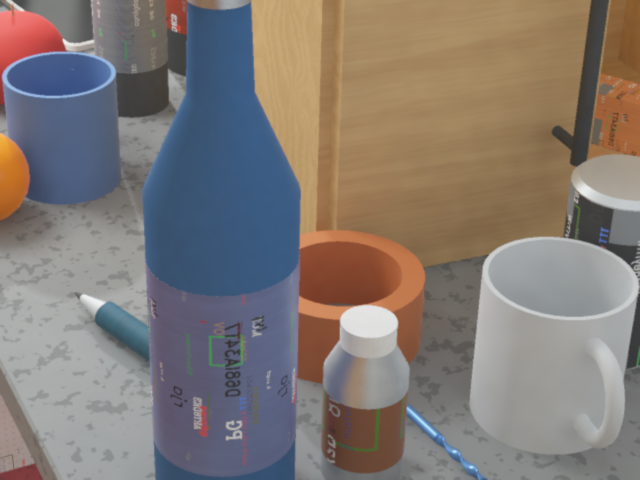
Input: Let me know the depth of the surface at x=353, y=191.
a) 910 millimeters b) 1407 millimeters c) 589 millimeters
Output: a
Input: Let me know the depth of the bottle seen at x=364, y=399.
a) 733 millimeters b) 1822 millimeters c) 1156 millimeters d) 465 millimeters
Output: a
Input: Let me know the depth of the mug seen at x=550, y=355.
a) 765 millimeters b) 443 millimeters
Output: a
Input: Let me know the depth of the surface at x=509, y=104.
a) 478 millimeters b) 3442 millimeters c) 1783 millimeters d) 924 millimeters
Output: d
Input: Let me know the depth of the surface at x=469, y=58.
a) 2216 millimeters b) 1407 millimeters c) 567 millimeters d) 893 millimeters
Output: d
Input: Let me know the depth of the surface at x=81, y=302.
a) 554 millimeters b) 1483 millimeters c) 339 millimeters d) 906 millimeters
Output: d
